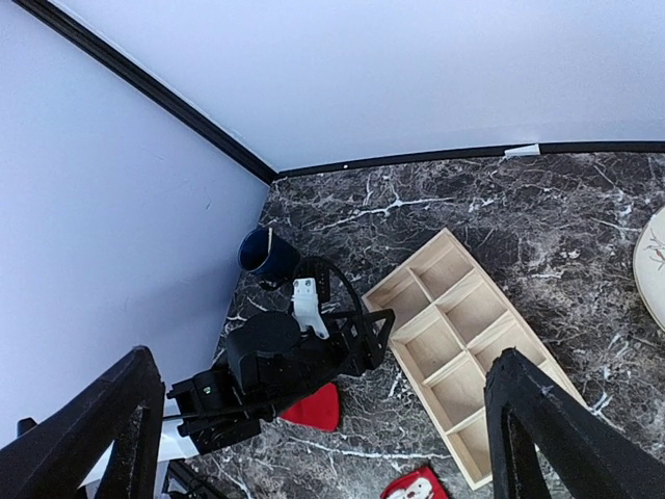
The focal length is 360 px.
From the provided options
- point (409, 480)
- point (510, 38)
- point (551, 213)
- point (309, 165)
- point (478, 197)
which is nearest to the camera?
point (510, 38)

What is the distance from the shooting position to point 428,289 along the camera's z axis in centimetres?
51.0

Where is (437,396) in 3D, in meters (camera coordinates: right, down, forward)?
(0.157, 0.198, 0.438)

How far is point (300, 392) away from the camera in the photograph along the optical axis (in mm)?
367

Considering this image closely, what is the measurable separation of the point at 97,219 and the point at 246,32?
432mm

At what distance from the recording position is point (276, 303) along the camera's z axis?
69.0 cm

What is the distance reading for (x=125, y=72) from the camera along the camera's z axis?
22.74 inches

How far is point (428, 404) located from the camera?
395 mm

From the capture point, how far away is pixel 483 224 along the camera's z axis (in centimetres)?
50.1

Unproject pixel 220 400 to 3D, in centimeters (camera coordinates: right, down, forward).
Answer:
(-10.2, 15.1, 32.7)

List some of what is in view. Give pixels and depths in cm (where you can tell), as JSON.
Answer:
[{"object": "plate", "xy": [654, 272]}, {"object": "plain sock", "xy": [313, 409], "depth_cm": 53.6}, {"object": "patched sock", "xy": [416, 487], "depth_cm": 39.5}]

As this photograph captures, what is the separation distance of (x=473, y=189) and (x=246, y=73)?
43.4 centimetres

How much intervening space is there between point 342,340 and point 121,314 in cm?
48.1

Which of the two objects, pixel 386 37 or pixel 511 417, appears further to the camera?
pixel 386 37

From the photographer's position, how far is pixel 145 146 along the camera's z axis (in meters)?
0.657

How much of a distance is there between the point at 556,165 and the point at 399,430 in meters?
0.459

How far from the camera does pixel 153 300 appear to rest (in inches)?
26.83

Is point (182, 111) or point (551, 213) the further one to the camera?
point (182, 111)
